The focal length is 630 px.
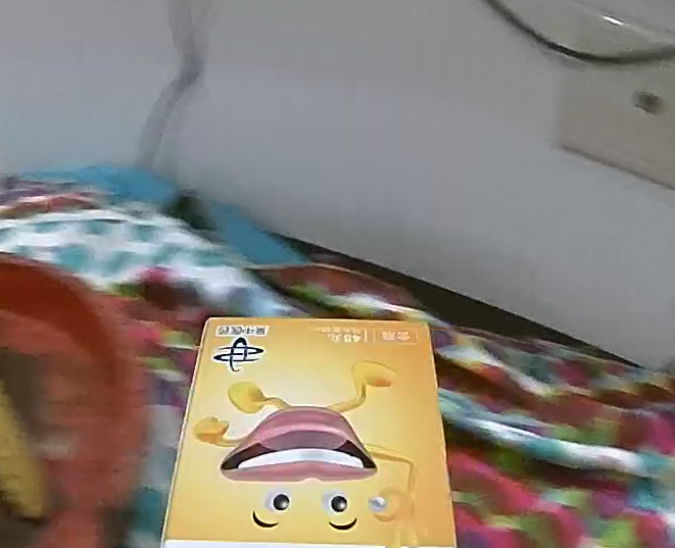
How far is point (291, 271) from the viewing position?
1.214 ft

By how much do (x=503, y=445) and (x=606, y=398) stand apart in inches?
3.14

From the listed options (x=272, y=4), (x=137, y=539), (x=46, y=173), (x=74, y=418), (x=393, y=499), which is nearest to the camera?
(x=393, y=499)

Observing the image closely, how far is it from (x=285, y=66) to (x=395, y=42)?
2.69 inches

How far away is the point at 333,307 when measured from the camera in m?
0.35

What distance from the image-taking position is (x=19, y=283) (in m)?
0.33

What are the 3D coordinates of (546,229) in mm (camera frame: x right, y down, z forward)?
(116, -29, 337)

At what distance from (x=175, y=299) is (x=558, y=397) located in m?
0.22

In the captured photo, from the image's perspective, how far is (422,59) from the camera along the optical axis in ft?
1.06

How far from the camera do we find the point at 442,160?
34.6 centimetres

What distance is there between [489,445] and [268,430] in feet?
0.64

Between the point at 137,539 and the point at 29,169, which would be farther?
the point at 29,169

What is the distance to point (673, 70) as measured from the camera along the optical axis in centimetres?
26.7

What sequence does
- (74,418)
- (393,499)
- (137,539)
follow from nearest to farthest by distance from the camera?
(393,499) → (137,539) → (74,418)

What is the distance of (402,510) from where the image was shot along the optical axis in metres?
0.10

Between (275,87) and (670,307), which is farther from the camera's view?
(275,87)

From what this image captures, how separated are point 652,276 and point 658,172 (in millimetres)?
61

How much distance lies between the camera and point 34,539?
20.9 centimetres

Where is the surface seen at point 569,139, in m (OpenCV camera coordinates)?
(0.119, -0.075, 0.309)

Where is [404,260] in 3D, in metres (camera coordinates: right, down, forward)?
(0.041, -0.009, 0.384)

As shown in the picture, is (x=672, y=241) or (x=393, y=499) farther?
(x=672, y=241)

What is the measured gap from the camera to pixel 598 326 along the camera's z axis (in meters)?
0.35

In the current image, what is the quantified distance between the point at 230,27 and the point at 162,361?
204mm
